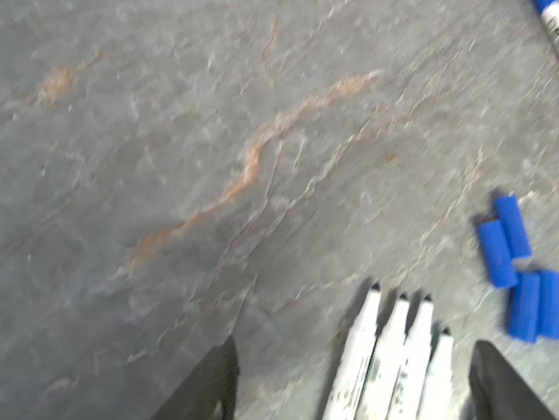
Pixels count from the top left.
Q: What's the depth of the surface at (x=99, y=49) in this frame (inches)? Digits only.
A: 8.7
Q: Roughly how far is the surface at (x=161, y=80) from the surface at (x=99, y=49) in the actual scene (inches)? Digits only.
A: 1.5
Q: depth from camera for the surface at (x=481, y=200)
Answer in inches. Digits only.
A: 8.0
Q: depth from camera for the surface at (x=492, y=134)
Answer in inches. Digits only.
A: 8.3
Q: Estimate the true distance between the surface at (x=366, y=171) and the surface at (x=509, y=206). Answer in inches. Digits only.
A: 3.4
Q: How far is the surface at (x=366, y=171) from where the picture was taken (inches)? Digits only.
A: 8.1
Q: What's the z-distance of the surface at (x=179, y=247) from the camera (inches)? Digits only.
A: 7.9
